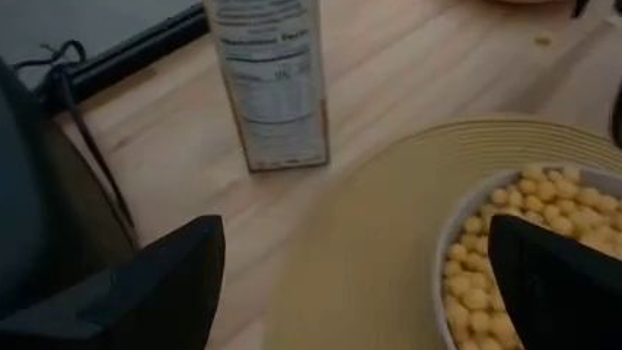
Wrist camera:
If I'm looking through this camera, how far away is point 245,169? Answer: ~37.0 centimetres
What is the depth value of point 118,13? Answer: ~181.7 centimetres
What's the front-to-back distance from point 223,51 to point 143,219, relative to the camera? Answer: ~9.8 centimetres
